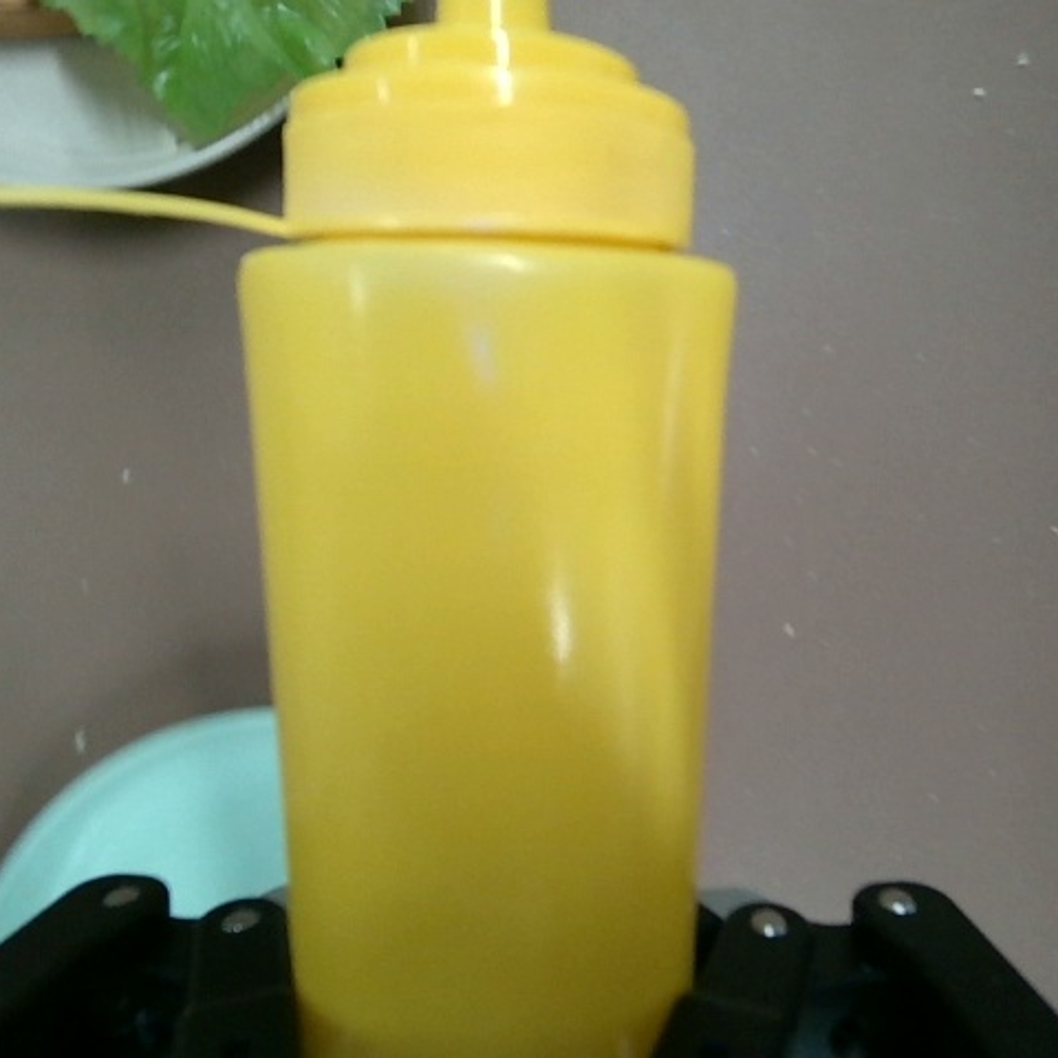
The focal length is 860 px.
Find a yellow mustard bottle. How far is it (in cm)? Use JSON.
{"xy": [486, 336], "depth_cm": 7.2}
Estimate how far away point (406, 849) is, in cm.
8.0
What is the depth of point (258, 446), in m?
0.084
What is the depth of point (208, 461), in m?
0.281
